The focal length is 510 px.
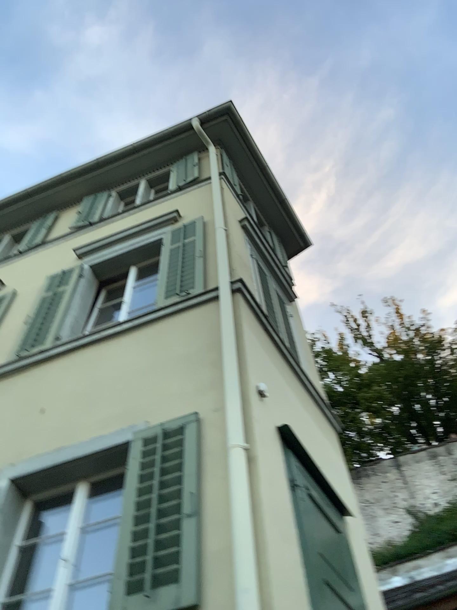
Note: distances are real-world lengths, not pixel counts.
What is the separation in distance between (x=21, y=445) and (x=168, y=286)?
1.91m

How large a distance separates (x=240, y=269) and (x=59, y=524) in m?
2.57

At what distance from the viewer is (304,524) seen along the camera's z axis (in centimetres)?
306

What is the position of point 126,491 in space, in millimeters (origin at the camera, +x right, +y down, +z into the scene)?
(-591, 1116, 2965)

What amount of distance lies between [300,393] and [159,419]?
1.64 metres

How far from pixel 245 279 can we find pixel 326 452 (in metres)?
1.75

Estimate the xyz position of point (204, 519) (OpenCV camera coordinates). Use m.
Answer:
(-0.12, 1.13, 2.61)

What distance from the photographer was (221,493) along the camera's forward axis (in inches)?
107

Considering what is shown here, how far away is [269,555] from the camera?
2.36 metres

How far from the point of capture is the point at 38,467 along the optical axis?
3557 millimetres

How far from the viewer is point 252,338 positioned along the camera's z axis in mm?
3984

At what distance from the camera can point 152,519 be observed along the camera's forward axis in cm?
269

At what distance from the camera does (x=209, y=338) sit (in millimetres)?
3980

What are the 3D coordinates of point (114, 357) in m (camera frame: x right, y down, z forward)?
(-0.95, 0.49, 4.28)

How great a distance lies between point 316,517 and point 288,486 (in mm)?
311

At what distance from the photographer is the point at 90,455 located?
3.45 m

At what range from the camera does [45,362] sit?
462cm

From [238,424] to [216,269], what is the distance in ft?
6.05
